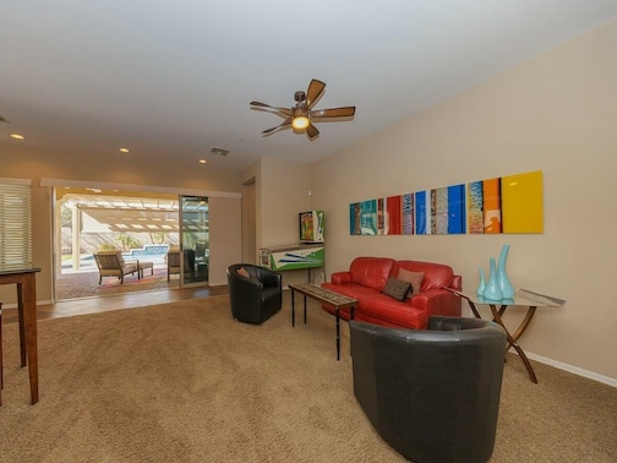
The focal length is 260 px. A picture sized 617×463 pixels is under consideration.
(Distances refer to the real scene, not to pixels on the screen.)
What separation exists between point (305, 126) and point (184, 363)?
289 centimetres

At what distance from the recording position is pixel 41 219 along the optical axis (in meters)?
4.32

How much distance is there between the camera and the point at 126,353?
2491 mm

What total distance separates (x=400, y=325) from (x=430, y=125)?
2.67m

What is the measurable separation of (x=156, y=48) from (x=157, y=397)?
9.88ft

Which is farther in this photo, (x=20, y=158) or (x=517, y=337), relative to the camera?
(x=20, y=158)

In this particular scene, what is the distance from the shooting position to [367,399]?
166cm

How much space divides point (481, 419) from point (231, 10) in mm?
3083

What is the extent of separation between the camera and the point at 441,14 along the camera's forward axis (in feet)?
7.26

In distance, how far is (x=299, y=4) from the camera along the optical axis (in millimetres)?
1970

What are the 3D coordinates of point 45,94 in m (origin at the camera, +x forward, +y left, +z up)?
(2.76, 3.18, 1.64)

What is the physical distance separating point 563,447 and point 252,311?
2920 millimetres

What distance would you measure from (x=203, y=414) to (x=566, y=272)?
3329 millimetres

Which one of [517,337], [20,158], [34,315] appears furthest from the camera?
[20,158]

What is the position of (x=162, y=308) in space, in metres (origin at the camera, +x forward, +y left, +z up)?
(4.14, 2.59, -1.34)

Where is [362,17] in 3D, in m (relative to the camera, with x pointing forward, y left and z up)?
(2.16, -0.40, 1.69)

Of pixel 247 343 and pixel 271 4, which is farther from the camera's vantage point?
pixel 247 343

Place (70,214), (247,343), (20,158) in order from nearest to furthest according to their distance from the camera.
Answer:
(247,343)
(20,158)
(70,214)

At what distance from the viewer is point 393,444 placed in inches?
58.2

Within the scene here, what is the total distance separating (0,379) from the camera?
65.5 inches

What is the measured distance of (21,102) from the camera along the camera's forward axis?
285 cm

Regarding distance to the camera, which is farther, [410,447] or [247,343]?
[247,343]

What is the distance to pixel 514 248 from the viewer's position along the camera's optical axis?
2.95 metres
